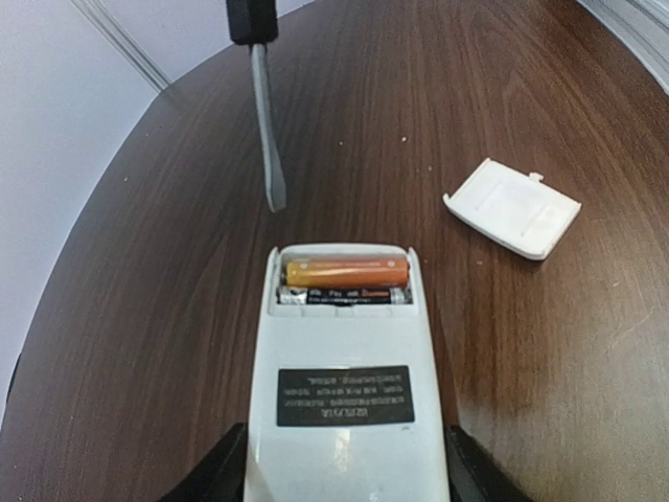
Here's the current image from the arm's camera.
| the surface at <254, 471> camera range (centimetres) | 7.5 |
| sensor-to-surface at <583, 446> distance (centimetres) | 7.9 |
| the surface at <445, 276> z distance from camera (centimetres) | 13.1 |
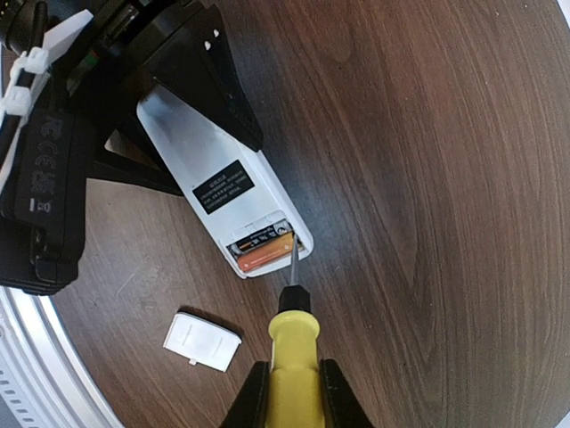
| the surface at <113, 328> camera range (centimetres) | 18.4 |
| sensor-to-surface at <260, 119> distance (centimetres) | 19.4 |
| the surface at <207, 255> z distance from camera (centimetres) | 19.3 |
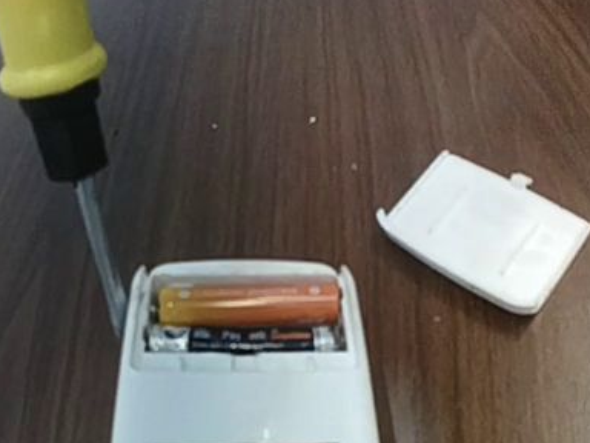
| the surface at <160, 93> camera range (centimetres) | 23.5 |
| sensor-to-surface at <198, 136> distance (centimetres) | 20.1 |
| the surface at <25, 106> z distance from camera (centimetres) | 7.7 |
